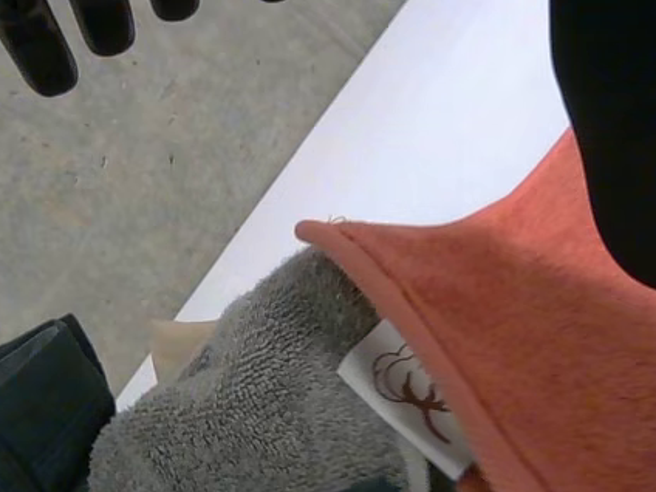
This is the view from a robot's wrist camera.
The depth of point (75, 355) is 0.294 meters.
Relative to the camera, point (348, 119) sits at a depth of 0.566 meters.
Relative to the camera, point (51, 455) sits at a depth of 0.262 meters.
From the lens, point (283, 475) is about 0.209 meters away.
